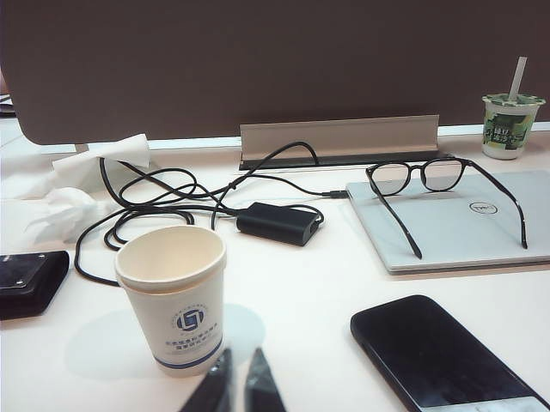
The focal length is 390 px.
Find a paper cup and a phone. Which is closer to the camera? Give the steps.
Paper cup: pixel (176, 296), depth ≈ 24.7 cm
Phone: pixel (443, 355), depth ≈ 28.7 cm
Compare the depths: 24.7 < 28.7
Answer: paper cup
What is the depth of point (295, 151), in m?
0.735
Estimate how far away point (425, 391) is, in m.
0.261
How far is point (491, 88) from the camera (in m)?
0.740
